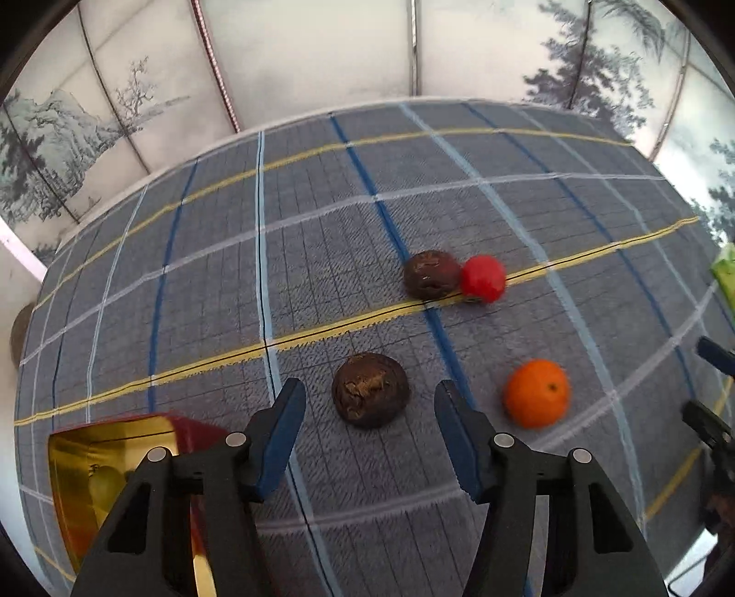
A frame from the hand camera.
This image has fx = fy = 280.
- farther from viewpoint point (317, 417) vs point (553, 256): point (553, 256)
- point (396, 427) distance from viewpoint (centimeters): 14.0
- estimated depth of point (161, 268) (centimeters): 21.4
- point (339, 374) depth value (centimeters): 13.9
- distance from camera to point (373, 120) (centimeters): 31.1
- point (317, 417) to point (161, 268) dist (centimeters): 20.8
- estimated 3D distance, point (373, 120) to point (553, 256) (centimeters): 27.9
